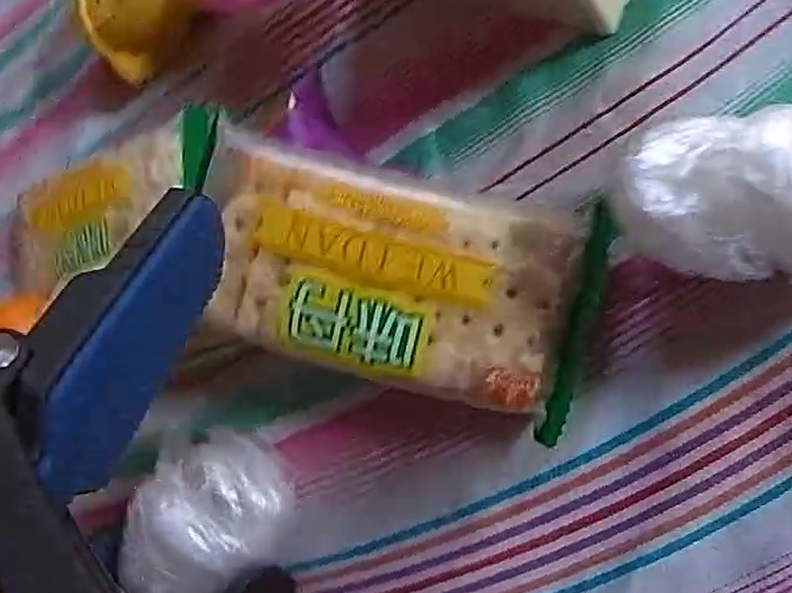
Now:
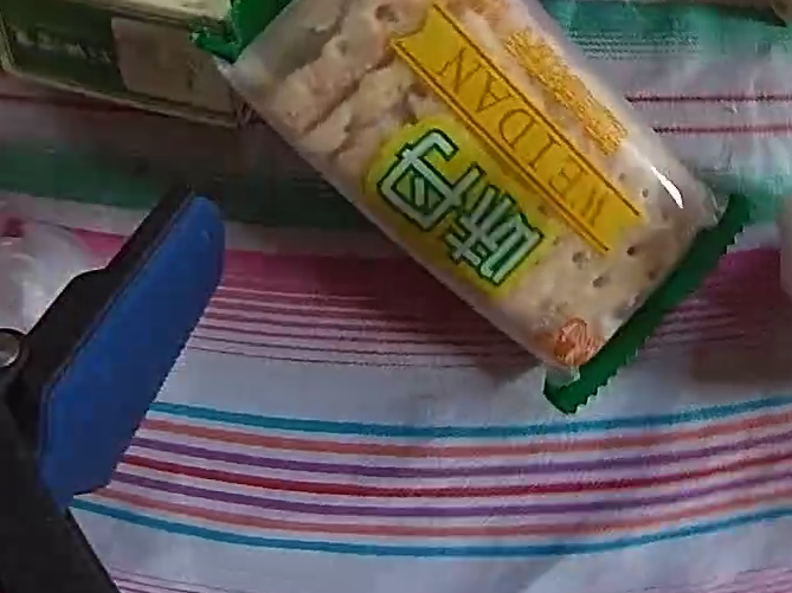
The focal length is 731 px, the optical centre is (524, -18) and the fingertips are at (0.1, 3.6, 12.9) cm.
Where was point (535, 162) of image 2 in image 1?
[383, 267]
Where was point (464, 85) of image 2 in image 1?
[306, 241]
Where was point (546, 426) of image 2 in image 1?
[563, 465]
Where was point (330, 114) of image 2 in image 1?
[241, 304]
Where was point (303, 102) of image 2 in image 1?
[224, 305]
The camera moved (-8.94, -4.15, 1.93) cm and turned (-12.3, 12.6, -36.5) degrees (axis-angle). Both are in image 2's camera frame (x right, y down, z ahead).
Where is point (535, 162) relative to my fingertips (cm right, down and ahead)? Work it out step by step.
Match in image 1: (383, 267)
Lens distortion: noticeable, but triangulation still works here
With the camera's turn undone = (383, 267) rotated by (12.3, -12.6, 36.5) degrees = (122, -70)
Shift in x = 122 - 535 = -413 px
Pixels from centre = 122 - 524 = -402 px
Depth = (focal length * move right - pixels from centre * move ahead) / shift = (731 * (-8.94) - (-402) * 1.93) / (-413) = (-6535.14 - (-775.86)) / (-413) = -5759.28 / (-413) = 13.9 cm
Right of the camera = (x - centre x) * depth / focal length = (535 - 524) * 13.9 / 731 = 0.2 cm
Down from the camera = (y - centre y) * depth / focal length = (162 - (-18)) * 13.9 / 731 = 3.4 cm
Offset = (right, down, depth) - fingertips = (0.2, 3.4, 13.9) - (0.1, 3.6, 12.9) = (0.1, -0.2, 1.0) cm
Would the fingertips close on that exact spot? maybe
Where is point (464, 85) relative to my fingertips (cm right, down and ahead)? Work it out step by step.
Match in image 1: (306, 241)
Lens distortion: too large to triangulate
Depth by eye ~ 12.8 cm
Right of the camera = (x - centre x) * depth / focal length = (464 - 524) * 12.8 / 731 = -1.1 cm
Down from the camera = (y - centre y) * depth / focal length = (85 - (-18)) * 12.8 / 731 = 1.8 cm
Offset = (right, down, depth) - fingertips = (-1.1, 1.8, 12.8) - (0.1, 3.6, 12.9) = (-1.2, -1.8, -0.1) cm
Would the fingertips close on that exact spot? maybe
